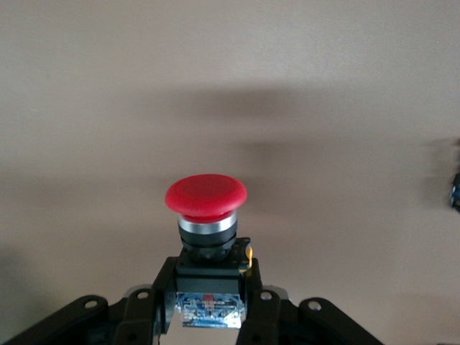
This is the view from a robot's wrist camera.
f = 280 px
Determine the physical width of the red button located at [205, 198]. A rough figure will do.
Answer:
0.04 meters
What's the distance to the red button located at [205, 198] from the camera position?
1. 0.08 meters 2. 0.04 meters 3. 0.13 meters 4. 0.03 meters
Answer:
3.
